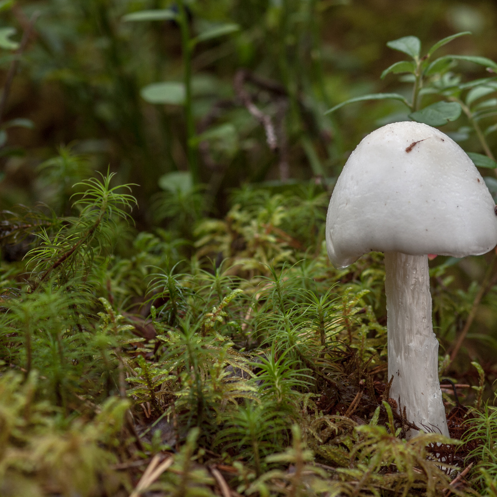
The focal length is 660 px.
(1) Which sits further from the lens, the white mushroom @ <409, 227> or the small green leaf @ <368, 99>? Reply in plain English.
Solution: the small green leaf
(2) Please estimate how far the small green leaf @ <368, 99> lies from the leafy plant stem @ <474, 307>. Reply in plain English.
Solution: Roughly 3.6 in in a straight line.
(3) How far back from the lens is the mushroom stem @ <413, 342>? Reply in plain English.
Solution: Approximately 8.4 in.
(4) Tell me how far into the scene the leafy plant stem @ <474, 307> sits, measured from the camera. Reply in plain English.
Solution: That's 10.2 in.
